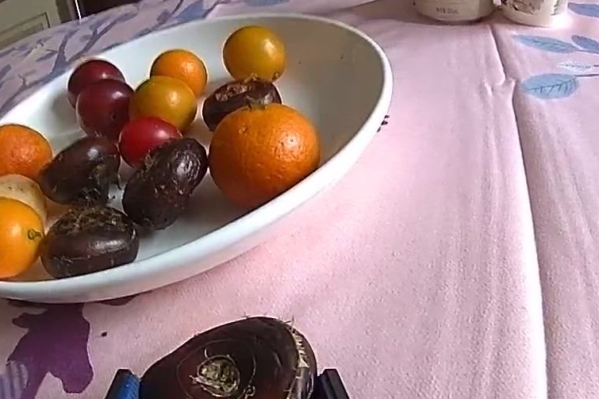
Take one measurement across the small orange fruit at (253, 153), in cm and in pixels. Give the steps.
True size ≈ 4.4 cm
Endpoints: (213, 178), (309, 121)
Size in pixels = sqrt((309 - 213)^2 + (178 - 121)^2) = 112 px
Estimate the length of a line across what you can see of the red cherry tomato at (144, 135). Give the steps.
True size ≈ 2.7 cm
Endpoints: (121, 152), (166, 121)
Size in pixels = sqrt((166 - 121)^2 + (152 - 121)^2) = 55 px
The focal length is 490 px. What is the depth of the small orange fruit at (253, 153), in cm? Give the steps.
Distance = focal length * true size / size in pixels = 490 * 4.4 / 112 = 19.2 cm
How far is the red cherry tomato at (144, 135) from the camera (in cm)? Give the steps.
Distance = focal length * true size / size in pixels = 490 * 2.7 / 55 = 24.1 cm
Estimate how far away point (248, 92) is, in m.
0.24
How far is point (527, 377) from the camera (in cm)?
12.4
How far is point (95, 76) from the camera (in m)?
0.30
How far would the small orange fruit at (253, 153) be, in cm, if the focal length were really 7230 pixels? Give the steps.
Distance = focal length * true size / size in pixels = 7230 * 4.4 / 112 = 284.0 cm
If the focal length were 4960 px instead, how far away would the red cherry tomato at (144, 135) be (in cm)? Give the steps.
Distance = focal length * true size / size in pixels = 4960 * 2.7 / 55 = 243.5 cm
